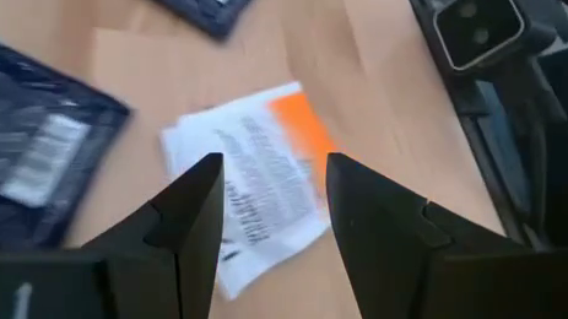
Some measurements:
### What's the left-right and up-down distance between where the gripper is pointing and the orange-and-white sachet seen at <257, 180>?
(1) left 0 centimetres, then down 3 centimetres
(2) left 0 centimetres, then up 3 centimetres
1

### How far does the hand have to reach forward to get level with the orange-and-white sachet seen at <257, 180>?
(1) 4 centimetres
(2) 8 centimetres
1

